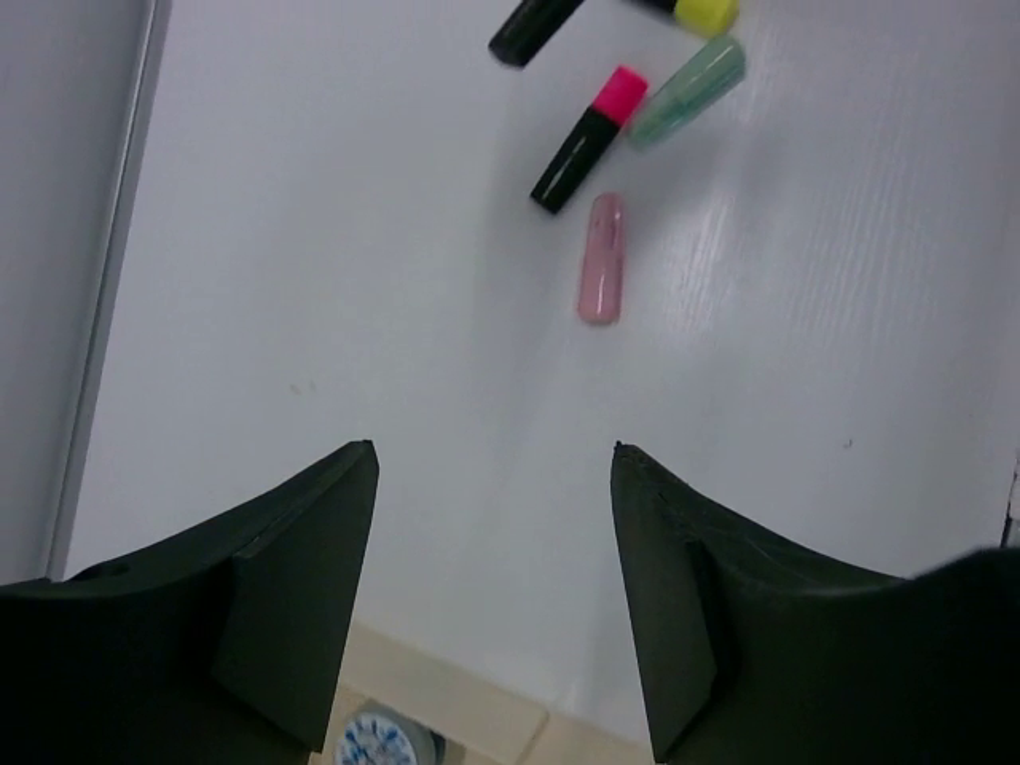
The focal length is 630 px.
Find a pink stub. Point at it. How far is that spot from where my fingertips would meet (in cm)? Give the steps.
Where the fingertips would meet: at (487, 461), depth: about 14.9 cm
Pink stub: at (600, 295), depth: about 41.0 cm
Forward = object depth - fingertip depth = 41.0 - 14.9 = 26.1 cm
Right of the fingertips: about 6.2 cm
Down from the fingertips: about -7.6 cm
Total distance = sqrt(forward^2 + right^2 + down^2) = sqrt(26.1^2 + 6.2^2 + (-7.6)^2) = 27.9 cm
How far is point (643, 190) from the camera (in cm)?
41.6
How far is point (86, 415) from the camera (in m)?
0.589
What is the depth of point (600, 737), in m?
0.402
